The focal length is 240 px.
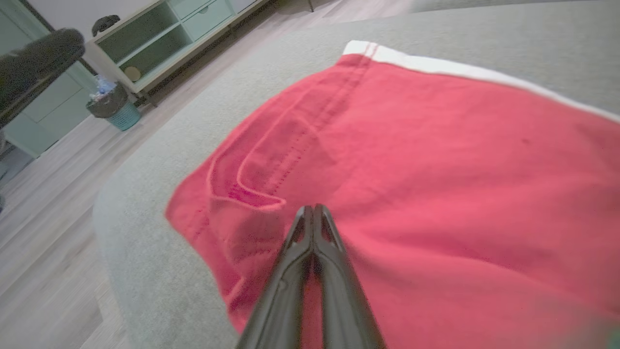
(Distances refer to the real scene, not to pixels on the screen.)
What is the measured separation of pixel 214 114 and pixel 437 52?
28.0 cm

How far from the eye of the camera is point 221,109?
34.0cm

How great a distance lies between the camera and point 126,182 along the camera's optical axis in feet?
1.067

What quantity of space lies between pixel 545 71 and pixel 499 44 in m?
0.055

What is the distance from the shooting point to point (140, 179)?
0.310 metres

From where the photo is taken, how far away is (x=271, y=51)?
0.439m

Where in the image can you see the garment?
(435, 146)

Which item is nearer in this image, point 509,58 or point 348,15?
point 509,58

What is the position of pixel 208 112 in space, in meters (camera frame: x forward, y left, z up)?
(0.356, 0.154, 0.123)

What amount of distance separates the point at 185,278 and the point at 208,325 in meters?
0.048

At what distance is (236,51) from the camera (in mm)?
1937

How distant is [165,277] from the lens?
0.624 ft

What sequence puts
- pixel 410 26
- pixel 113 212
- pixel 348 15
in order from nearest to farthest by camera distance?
pixel 410 26 < pixel 113 212 < pixel 348 15

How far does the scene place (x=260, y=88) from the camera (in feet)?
1.080

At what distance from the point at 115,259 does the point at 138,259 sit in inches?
1.88

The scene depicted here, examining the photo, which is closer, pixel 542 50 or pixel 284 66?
pixel 542 50

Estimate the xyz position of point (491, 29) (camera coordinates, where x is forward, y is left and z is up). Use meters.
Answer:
(0.204, -0.161, 0.147)

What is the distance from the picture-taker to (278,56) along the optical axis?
0.389 m
